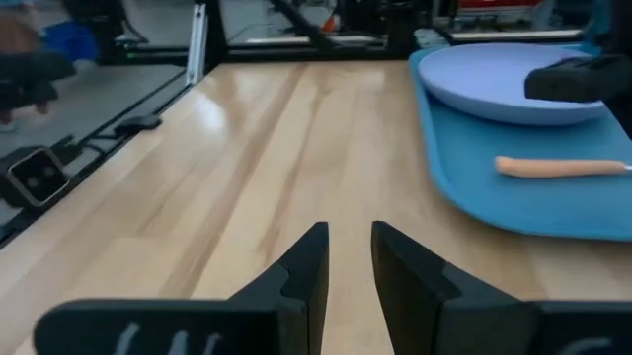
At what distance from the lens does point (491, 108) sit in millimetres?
333

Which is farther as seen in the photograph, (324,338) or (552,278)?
(552,278)

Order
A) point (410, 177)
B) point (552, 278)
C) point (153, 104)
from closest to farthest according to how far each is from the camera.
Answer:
point (552, 278), point (410, 177), point (153, 104)

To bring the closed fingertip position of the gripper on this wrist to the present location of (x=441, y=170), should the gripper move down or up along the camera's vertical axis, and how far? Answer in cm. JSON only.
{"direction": "up", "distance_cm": 2.7}

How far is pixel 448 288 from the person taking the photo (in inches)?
2.46

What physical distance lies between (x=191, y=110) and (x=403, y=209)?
0.330 m

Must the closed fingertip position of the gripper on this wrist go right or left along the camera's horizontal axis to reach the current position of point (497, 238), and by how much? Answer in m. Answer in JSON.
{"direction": "right", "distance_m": 0.123}

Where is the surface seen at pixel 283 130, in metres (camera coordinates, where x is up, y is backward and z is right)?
(0.059, -0.387, -0.039)

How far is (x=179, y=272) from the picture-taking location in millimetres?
229

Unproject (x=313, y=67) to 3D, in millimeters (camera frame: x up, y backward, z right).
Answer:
(197, -566, -5)

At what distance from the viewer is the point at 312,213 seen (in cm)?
27.0

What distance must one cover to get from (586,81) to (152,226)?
32.5 cm

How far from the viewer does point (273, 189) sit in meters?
0.298

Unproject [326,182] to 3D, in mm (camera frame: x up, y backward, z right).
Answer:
(-3, -302, 9)

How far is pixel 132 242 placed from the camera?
0.837 feet

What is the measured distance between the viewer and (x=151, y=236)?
0.850 ft

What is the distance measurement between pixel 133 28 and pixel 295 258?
0.731 meters

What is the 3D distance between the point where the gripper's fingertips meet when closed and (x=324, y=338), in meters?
0.106

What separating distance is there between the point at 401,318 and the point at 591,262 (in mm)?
216

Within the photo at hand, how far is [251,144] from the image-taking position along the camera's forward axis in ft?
1.199

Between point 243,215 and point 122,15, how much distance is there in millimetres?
572

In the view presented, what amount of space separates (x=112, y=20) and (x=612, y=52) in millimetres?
733

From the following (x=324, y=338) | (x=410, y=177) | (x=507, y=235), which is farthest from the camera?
(x=410, y=177)

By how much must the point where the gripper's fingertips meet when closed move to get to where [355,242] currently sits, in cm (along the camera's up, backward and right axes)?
(-2.8, -13.3, 1.9)

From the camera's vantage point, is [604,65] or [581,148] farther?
[581,148]

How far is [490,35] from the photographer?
607 millimetres

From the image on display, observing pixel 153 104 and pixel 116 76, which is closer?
pixel 153 104
